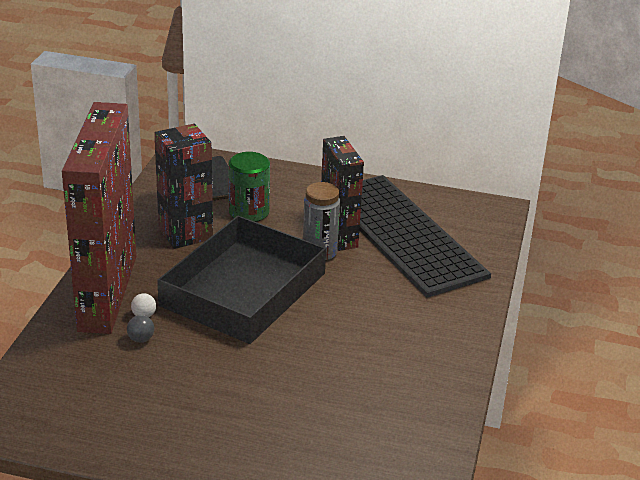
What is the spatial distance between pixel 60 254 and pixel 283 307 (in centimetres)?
150.9

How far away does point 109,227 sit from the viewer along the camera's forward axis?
1821 mm

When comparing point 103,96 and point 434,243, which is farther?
point 103,96

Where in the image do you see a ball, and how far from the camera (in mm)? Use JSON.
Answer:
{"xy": [143, 305], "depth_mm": 1900}

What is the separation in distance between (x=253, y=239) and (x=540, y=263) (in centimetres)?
145.9

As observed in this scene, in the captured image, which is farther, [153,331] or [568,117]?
[568,117]

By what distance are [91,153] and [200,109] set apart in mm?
773

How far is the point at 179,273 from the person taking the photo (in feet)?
6.473

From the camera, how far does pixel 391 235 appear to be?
212.0 cm

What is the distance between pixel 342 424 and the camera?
1737 mm

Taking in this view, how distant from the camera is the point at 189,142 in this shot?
200.4 cm

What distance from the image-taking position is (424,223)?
2.156m

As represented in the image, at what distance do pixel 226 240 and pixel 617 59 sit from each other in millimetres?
2460

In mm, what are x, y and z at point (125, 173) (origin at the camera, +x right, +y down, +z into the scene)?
(-311, -106, 1920)

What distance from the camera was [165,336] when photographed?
74.37 inches

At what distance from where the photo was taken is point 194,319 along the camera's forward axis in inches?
75.68

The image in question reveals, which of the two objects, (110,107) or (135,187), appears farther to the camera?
(135,187)

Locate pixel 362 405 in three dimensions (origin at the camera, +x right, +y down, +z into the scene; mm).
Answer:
(63, 244, 1772)
